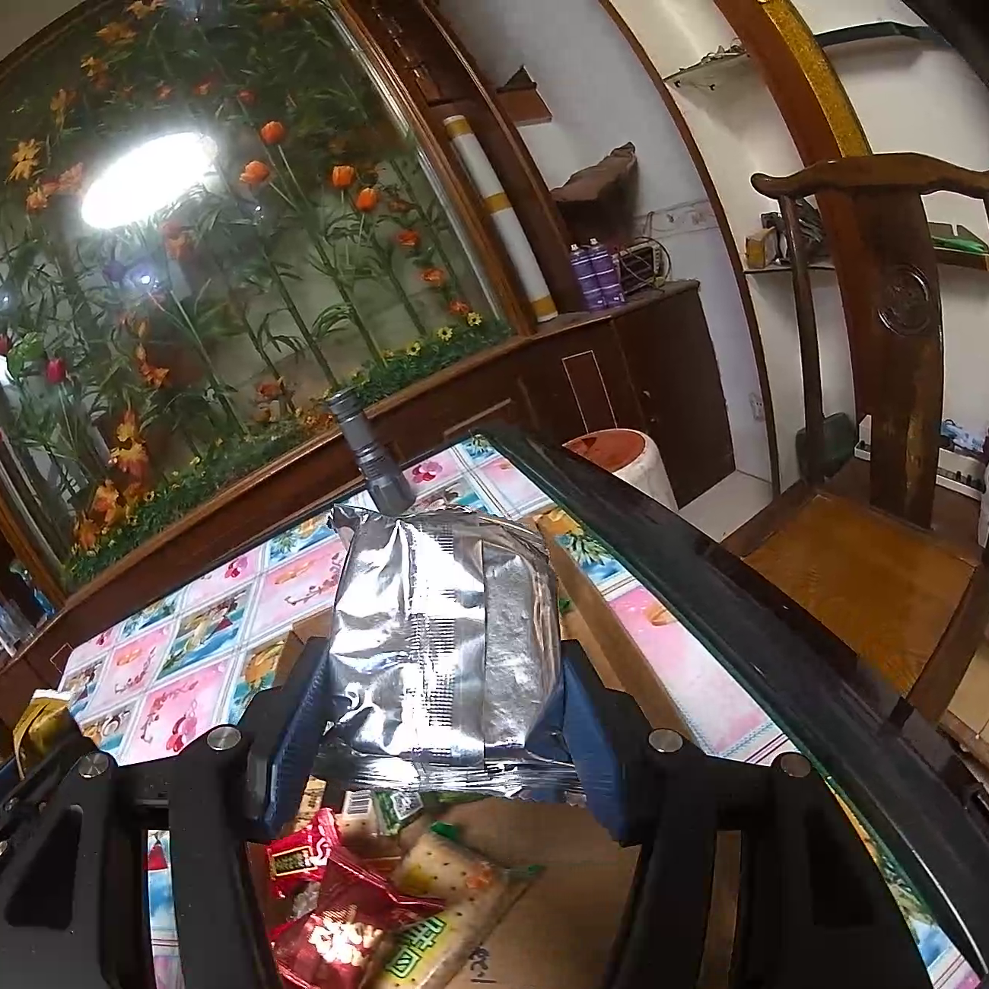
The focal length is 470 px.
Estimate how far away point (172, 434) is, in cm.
123.4
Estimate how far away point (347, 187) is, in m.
1.117
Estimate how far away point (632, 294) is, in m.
1.260
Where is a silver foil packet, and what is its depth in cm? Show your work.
Location: (445, 650)
Opposite edges: (330, 642), (560, 656)
Size in pixels = sqrt((560 - 330)**2 + (656 - 642)**2) = 230 px
Real size ~ 5.7 cm
Depth = focal length * real size / size in pixels = 470 * 5.7 / 230 = 11.6 cm
